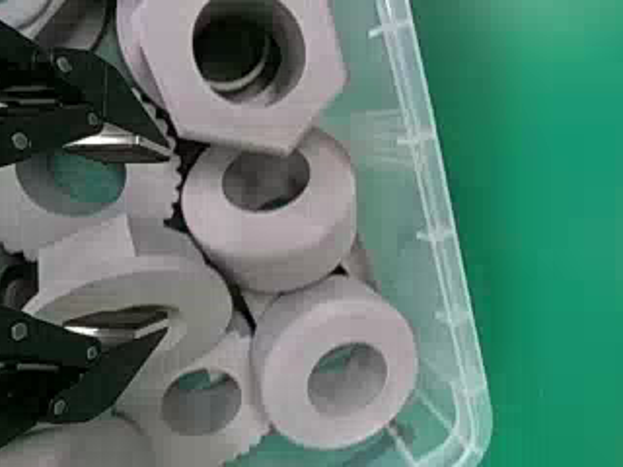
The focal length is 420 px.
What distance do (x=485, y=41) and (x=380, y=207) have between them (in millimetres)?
203

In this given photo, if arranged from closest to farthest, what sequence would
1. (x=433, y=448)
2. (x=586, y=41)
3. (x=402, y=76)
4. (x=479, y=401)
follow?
(x=402, y=76), (x=479, y=401), (x=433, y=448), (x=586, y=41)

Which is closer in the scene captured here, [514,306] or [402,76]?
[402,76]

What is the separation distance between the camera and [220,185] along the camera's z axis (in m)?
0.235

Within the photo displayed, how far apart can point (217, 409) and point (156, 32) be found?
9.55 inches

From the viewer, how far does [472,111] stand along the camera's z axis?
0.347 m

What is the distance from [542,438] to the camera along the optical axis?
17.99 inches

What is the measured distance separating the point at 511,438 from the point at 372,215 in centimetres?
35.7

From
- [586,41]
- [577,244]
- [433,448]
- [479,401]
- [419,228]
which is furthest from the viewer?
[577,244]

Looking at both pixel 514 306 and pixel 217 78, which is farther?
pixel 514 306

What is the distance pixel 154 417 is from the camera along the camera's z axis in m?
0.269

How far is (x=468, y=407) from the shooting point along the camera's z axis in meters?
0.227

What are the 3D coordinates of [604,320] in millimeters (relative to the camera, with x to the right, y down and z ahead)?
(329, 97, 443)

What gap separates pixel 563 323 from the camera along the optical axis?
428mm

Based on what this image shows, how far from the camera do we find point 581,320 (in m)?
0.434

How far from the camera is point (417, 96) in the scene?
0.582 ft

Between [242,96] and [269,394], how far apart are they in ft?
0.552

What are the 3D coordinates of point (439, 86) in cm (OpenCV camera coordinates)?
(10.4, -12.0, 33.6)

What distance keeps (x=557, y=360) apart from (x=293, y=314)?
0.359 meters

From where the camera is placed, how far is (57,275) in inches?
7.66

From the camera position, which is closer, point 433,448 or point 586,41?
point 433,448

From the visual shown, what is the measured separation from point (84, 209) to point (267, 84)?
127 millimetres

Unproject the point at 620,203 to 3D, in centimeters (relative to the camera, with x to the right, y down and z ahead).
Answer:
(32.2, -3.2, 41.2)
